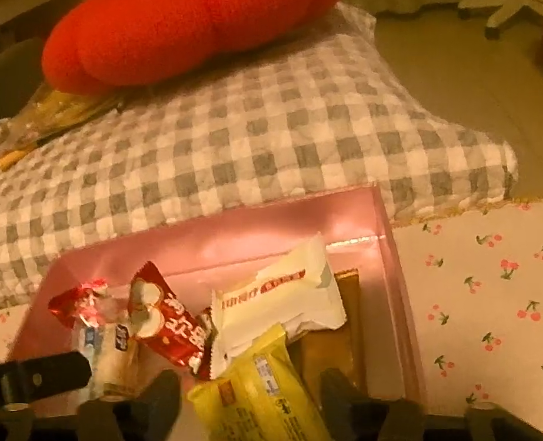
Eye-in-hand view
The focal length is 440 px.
Relative to the camera, the surface at column 465, row 404 sits at a depth of 0.191 metres.
Along the camera's viewing axis, the surface at column 482, row 360 is 0.207 metres out.
The surface at column 105, row 359 appears at a camera distance of 0.237 metres.
